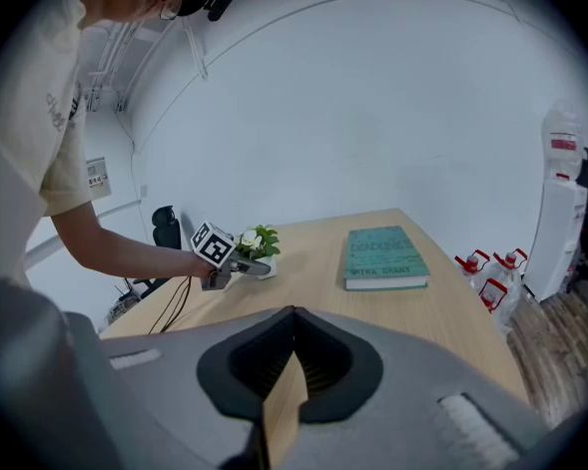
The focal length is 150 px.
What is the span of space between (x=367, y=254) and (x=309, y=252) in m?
0.20

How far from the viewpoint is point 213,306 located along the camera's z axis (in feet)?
1.12

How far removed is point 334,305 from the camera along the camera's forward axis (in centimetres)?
26.7

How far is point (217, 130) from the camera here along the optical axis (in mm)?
871

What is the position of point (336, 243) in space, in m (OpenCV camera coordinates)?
(0.148, 0.031, 0.509)

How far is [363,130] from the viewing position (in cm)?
61.5

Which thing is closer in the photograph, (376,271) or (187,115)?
(376,271)

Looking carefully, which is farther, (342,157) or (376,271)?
(342,157)

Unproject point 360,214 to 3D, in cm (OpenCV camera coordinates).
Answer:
(35.2, -11.1, 75.5)

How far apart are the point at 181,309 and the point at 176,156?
1413mm

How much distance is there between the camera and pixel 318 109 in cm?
64.0

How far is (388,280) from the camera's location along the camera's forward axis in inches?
9.99

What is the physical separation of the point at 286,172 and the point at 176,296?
2.612ft

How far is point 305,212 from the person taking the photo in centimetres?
89.7

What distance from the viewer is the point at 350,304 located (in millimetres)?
257

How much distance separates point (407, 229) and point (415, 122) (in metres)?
0.55

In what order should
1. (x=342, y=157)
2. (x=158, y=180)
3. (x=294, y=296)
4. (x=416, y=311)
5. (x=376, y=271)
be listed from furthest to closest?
1. (x=158, y=180)
2. (x=342, y=157)
3. (x=294, y=296)
4. (x=376, y=271)
5. (x=416, y=311)

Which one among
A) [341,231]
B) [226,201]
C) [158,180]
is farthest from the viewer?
[158,180]

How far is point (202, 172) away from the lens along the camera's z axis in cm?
105.5

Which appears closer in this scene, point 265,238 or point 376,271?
point 376,271

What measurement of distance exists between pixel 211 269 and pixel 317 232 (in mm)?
466

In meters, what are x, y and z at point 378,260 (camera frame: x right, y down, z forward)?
(0.186, 0.057, 0.303)

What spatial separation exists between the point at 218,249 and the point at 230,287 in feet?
0.54
